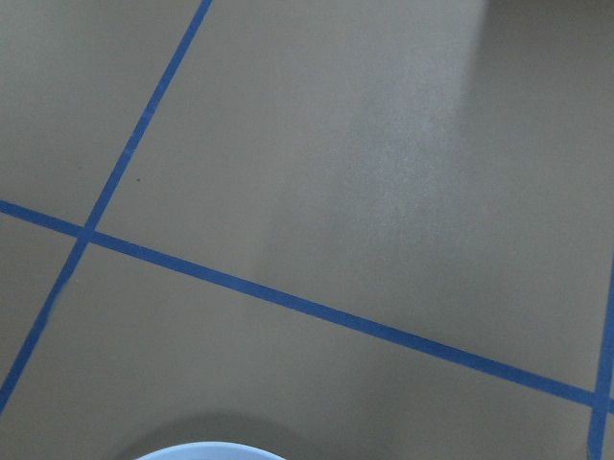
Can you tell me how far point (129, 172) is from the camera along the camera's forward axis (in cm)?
36.8

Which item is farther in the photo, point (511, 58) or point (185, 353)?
point (511, 58)

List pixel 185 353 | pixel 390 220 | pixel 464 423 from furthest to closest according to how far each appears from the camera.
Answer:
pixel 390 220 → pixel 185 353 → pixel 464 423

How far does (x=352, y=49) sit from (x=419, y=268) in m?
0.205

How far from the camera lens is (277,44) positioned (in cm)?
40.1

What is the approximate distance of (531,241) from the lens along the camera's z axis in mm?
335

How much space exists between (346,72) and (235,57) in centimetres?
10.1

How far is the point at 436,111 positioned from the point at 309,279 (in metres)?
0.178

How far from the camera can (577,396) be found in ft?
0.989

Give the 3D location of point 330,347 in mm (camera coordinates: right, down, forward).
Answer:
(16, 86, 319)

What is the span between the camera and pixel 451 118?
370 millimetres

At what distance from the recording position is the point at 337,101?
1.248 feet

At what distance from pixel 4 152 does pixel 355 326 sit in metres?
0.330

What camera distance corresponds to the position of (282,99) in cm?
38.3

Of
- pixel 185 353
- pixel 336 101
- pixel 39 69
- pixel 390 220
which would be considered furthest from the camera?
pixel 39 69

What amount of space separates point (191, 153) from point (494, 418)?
30.3cm

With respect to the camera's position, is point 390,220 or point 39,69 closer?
point 390,220

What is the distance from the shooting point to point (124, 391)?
315mm

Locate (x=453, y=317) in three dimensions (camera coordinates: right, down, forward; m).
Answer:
(0.105, 0.065, 0.321)

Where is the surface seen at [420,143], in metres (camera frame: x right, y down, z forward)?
(0.092, -0.070, 0.364)

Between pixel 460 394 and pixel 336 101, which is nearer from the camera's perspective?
pixel 460 394

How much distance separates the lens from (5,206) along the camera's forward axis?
36.4 centimetres

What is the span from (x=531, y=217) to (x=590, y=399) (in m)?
0.133
